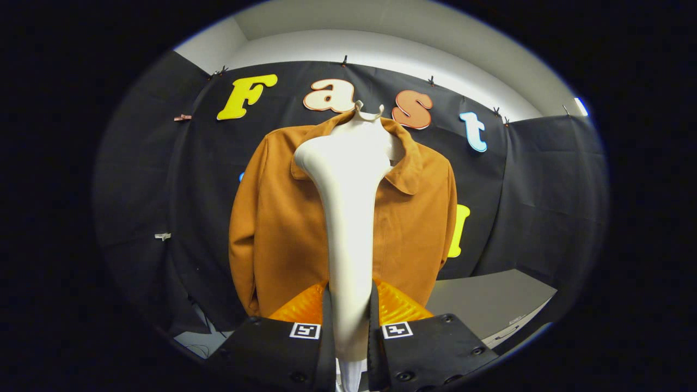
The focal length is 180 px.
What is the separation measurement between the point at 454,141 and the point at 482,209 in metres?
0.447

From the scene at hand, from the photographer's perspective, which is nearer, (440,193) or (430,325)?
(430,325)

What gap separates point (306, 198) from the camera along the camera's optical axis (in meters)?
0.292

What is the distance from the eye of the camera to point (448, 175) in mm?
328

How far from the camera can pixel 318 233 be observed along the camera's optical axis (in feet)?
0.968

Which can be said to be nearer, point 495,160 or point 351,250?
point 351,250

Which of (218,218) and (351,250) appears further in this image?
(218,218)

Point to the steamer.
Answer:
(348,218)

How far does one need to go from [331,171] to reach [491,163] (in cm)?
105.6

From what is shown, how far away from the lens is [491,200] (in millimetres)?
797

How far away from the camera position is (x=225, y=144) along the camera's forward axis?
613mm

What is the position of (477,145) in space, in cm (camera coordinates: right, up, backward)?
(65.8, 35.2, -72.9)

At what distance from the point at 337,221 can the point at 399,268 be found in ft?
0.798

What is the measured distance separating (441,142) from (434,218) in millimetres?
615

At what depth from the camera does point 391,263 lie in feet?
0.992

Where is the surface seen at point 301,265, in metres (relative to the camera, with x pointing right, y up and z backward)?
(-0.090, -0.126, -0.288)

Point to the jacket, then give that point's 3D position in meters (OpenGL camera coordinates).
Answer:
(277, 228), at (-0.128, -0.048, -0.282)

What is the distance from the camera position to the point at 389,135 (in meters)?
0.325

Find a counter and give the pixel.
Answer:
[484,305]

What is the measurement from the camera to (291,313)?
0.268 feet
